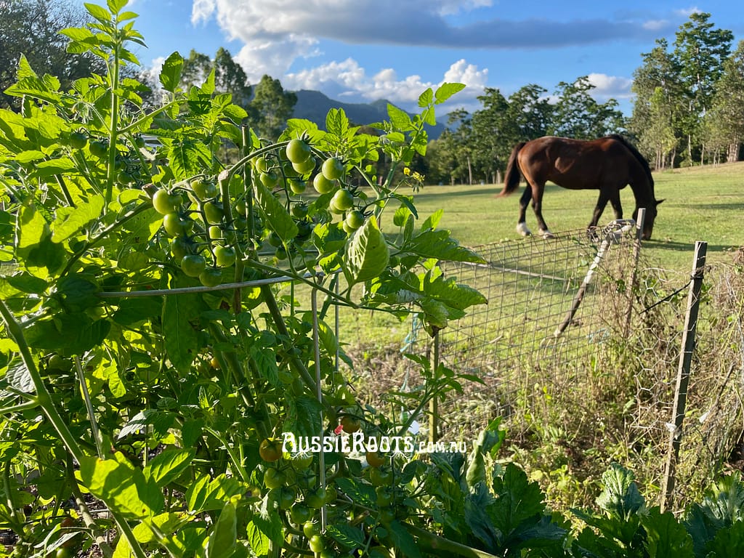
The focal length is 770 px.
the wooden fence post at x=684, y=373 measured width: 4 cm
